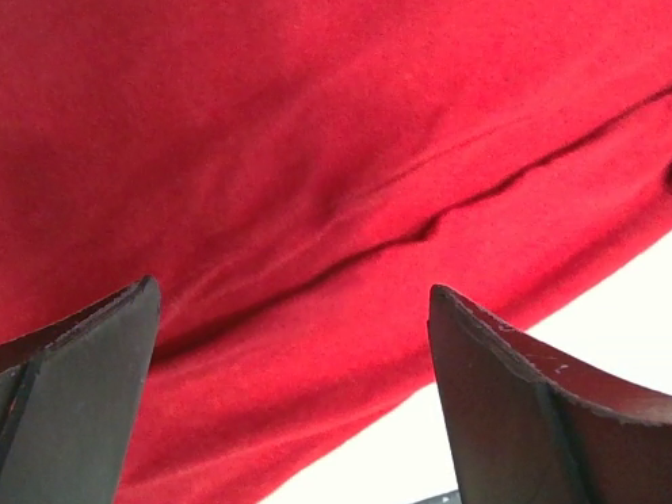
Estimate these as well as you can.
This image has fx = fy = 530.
the surface at [45, 393] range from camera:
8.6 centimetres
the surface at [630, 366] compared to the surface at [233, 198], nearer:
The surface at [233, 198]
the surface at [92, 94] depth estimate:
12.8 centimetres
the surface at [270, 136] distance from lens:
16.0 centimetres
sensor-to-surface at [581, 132] distance:
23.5 centimetres
